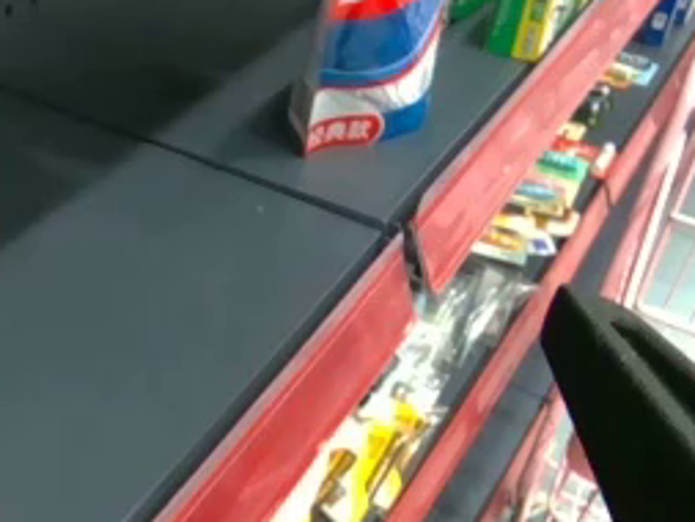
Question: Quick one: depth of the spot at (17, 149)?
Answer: 461mm

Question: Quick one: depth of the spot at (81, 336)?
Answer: 351mm

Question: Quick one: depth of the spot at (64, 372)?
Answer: 334mm

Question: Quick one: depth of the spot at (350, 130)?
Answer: 482mm

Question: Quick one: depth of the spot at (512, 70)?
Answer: 589mm

